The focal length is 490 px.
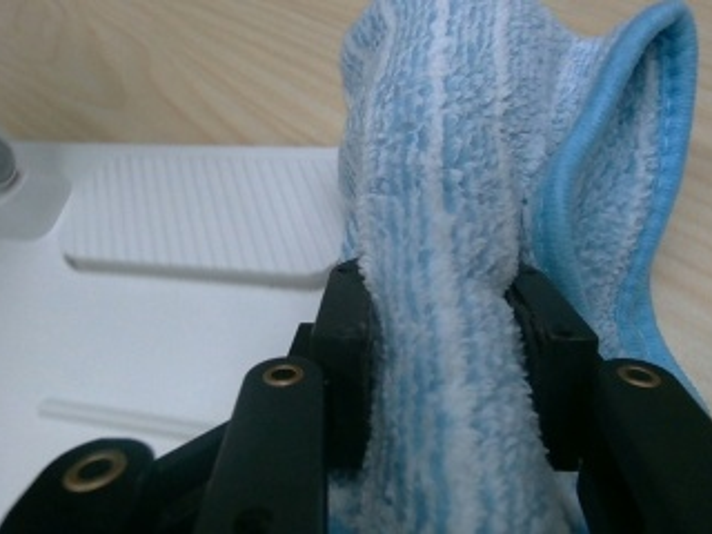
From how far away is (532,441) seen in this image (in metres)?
0.067

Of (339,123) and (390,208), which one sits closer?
(390,208)

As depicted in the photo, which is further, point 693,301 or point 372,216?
point 693,301

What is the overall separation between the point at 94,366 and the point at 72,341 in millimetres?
13

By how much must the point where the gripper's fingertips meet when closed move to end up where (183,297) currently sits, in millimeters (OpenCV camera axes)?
(-65, 2, 29)

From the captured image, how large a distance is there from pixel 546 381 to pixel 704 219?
0.324ft

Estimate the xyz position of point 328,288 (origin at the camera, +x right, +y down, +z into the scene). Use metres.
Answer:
(-0.005, 0.004, 0.084)

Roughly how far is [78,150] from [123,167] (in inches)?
1.15

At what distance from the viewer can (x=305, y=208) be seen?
0.142 metres

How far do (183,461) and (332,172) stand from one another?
100 mm

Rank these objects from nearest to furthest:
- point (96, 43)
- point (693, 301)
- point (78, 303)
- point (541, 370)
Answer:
point (541, 370) → point (693, 301) → point (78, 303) → point (96, 43)

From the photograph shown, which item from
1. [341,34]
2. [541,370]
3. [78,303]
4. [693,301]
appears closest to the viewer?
[541,370]

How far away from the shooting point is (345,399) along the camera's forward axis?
0.234 ft

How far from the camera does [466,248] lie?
0.263 feet

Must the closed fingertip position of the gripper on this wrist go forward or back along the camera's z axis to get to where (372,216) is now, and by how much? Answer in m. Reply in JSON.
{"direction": "back", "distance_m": 0.026}

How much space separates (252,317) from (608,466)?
0.314ft

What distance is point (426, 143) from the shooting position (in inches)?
3.31

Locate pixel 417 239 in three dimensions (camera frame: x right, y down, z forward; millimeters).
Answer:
(10, -5, 81)

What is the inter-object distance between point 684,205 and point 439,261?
0.325ft

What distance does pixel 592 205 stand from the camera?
97mm

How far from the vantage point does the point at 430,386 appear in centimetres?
6.9

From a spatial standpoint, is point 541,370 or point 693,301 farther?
point 693,301

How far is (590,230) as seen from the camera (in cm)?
9.7

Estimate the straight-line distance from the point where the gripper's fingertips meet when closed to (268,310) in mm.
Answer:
46

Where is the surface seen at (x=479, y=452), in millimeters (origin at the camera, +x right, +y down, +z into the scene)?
(16, 25, 63)

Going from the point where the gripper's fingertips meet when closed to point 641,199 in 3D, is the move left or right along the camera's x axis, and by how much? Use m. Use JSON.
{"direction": "right", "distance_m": 0.044}

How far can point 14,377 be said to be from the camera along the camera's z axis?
0.478 feet
